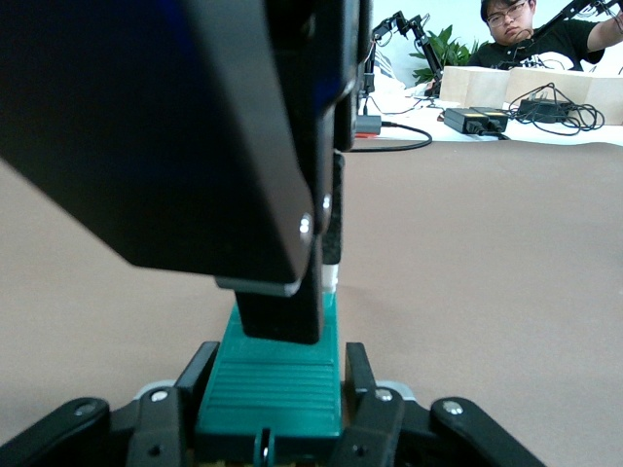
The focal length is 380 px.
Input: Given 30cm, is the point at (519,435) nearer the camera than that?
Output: yes
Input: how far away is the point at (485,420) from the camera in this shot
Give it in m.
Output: I'd say 0.101m.
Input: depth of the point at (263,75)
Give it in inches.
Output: Roughly 2.3in from the viewpoint.
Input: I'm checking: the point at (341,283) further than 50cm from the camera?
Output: no
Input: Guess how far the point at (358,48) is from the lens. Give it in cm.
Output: Close to 10.0cm.
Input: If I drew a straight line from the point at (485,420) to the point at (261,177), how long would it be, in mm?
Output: The distance is about 90mm.
